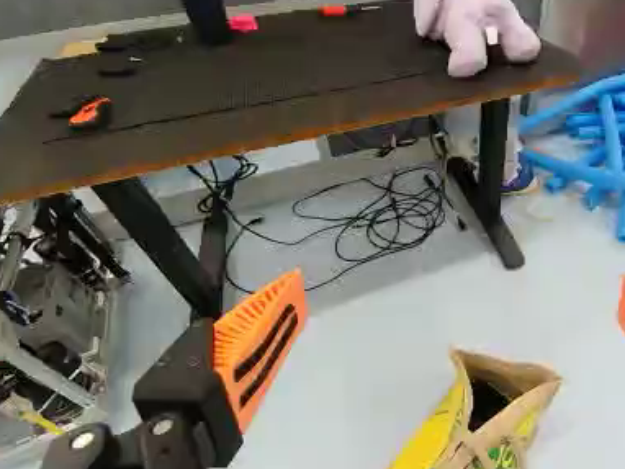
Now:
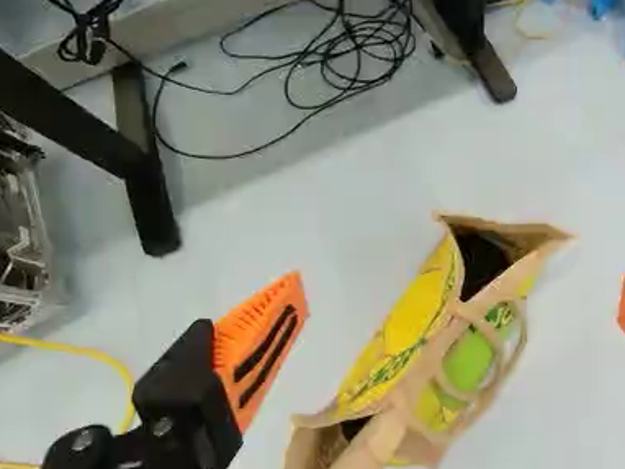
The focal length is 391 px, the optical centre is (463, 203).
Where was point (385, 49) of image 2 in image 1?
[420, 220]
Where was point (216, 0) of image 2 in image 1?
[298, 176]
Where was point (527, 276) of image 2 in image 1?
[527, 414]
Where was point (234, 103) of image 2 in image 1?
[293, 252]
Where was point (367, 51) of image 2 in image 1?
[405, 220]
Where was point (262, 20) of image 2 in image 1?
[328, 192]
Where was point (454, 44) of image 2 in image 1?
[475, 220]
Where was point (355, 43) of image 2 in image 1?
[397, 213]
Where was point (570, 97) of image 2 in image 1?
[569, 269]
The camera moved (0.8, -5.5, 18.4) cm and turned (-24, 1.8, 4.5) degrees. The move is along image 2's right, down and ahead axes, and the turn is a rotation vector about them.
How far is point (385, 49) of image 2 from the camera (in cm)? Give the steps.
Same point in image 1: (420, 220)
Lens distortion: small
Without the rotation = (420, 220) rotated by (24, -1.8, -4.5) degrees = (399, 53)
Parallax in x = 399 - 385 = 14 px
Pixels from centre = 399 - 463 = -64 px
Depth = (focal length * move right - pixels from centre * move ahead) / parallax = (391 * 0.8 - (-64) * 18.4) / 14 = (312.8 - (-1177.6)) / 14 = 1490.4 / 14 = 106.5 cm
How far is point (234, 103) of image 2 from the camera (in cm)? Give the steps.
Same point in image 1: (293, 252)
Lens distortion: small
Without the rotation = (293, 252) rotated by (24, -1.8, -4.5) degrees = (271, 99)
Parallax in x = 271 - 234 = 37 px
Pixels from centre = 271 - 463 = -192 px
Depth = (focal length * move right - pixels from centre * move ahead) / parallax = (391 * 0.8 - (-192) * 18.4) / 37 = (312.8 - (-3532.8)) / 37 = 3845.6 / 37 = 103.9 cm
